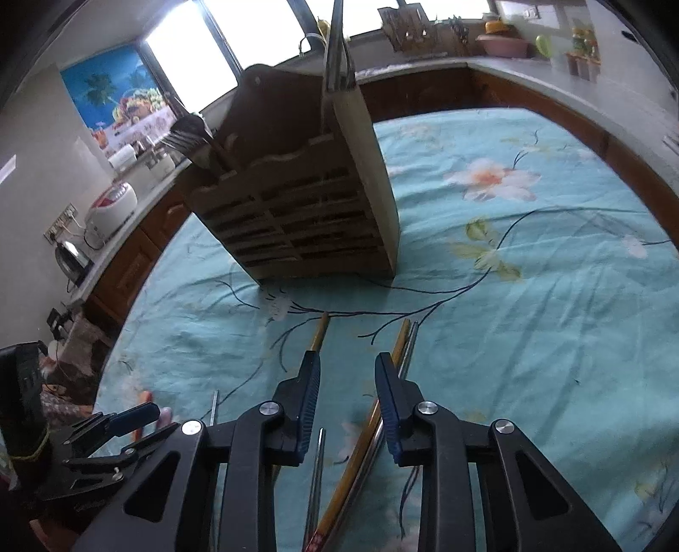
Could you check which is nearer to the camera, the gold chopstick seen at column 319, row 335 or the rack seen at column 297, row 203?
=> rack
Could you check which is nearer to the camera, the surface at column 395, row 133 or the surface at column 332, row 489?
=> surface at column 332, row 489
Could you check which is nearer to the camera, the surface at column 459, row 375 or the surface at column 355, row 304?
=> surface at column 459, row 375
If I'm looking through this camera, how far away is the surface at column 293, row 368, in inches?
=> 6.4
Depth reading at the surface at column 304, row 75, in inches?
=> 5.0
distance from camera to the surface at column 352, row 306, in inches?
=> 7.0
